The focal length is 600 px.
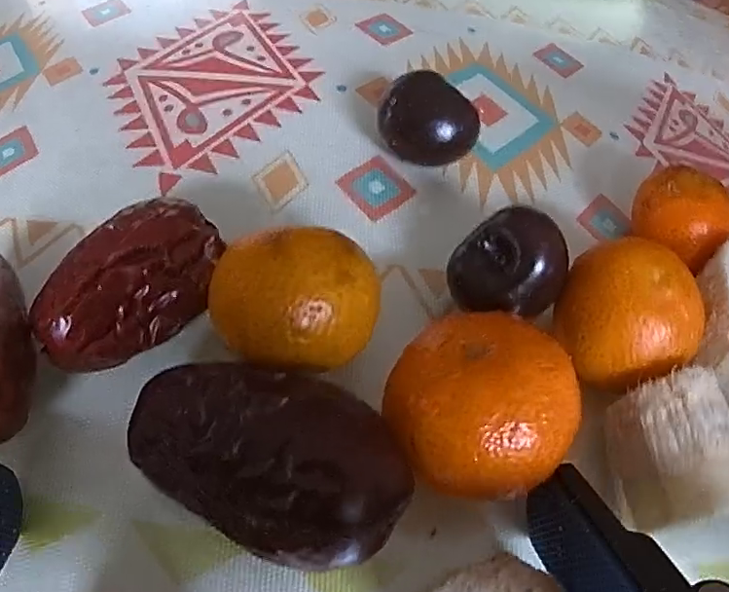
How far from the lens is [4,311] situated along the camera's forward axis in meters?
0.102

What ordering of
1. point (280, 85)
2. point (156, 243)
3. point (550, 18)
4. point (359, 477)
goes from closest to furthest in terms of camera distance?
1. point (359, 477)
2. point (156, 243)
3. point (280, 85)
4. point (550, 18)

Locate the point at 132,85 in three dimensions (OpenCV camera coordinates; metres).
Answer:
(-0.076, -0.071, 0.181)

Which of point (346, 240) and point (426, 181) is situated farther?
point (426, 181)

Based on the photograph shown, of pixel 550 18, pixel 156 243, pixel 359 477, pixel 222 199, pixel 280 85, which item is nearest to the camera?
pixel 359 477

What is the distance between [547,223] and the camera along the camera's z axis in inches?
5.00

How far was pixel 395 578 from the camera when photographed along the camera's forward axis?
0.106 m

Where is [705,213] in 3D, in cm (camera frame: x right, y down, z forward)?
(9.1, -2.1, 13.9)

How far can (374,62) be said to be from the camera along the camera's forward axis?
0.201 m

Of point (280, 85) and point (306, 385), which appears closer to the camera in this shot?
point (306, 385)

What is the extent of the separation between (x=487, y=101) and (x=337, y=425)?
0.466 feet

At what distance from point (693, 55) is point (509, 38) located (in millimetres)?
109

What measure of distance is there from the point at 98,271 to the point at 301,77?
111 mm

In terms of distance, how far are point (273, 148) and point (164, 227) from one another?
0.062 metres

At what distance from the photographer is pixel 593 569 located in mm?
86

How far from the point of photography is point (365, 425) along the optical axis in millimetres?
94

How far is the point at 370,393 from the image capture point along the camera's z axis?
0.128m

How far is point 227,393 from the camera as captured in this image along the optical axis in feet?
0.316

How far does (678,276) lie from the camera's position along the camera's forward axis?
119 mm

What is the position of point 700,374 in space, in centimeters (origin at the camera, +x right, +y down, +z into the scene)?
(7.0, 1.6, 10.9)

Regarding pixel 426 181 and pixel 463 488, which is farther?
pixel 426 181

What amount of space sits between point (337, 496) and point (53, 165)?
0.430 feet

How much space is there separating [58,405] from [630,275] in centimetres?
12.6
